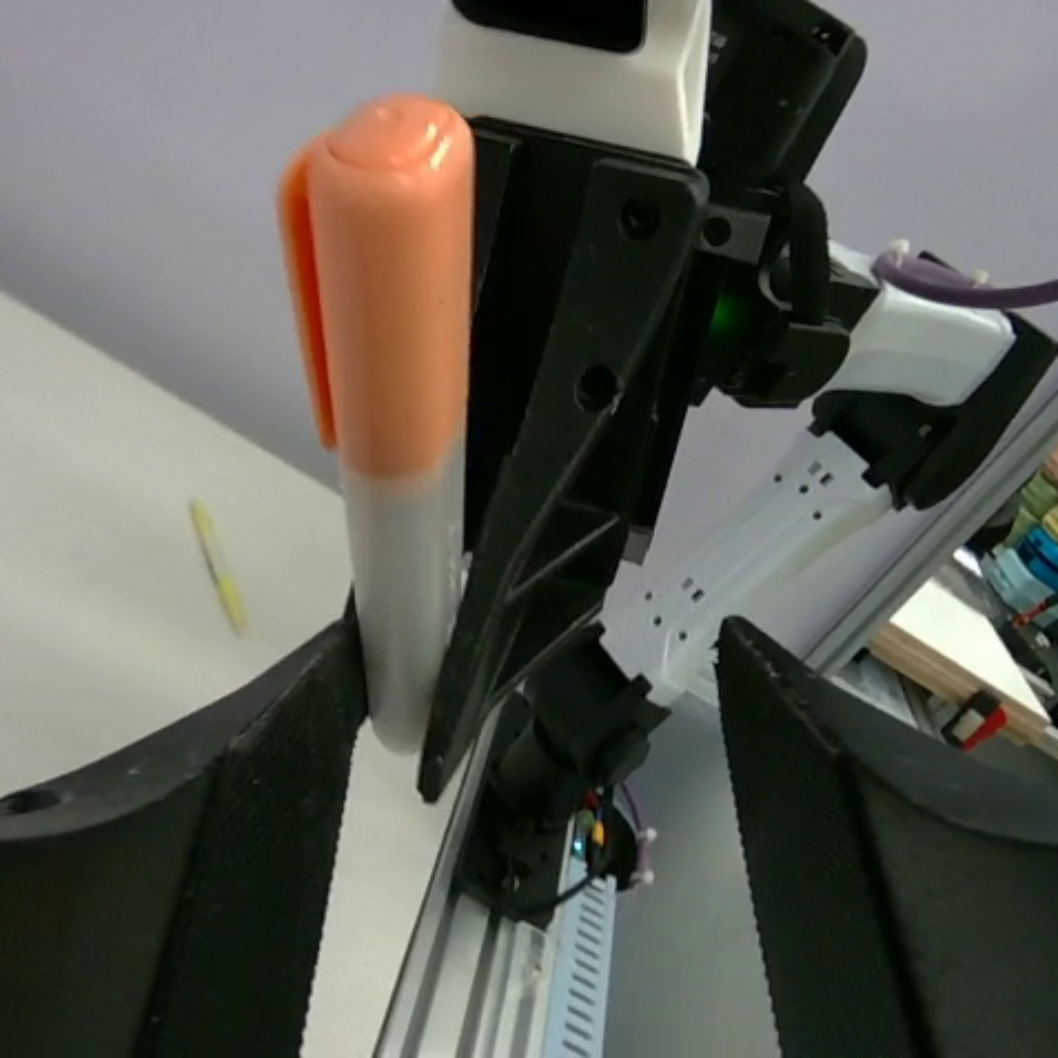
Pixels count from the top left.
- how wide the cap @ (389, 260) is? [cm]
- around 2.0 cm
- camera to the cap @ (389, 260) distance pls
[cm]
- around 9.0 cm
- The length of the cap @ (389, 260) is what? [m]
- around 0.043 m
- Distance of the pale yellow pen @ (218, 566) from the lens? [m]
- around 0.655 m
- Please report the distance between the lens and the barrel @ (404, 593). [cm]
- around 13.0 cm
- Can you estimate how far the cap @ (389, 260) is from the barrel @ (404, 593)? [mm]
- around 55 mm
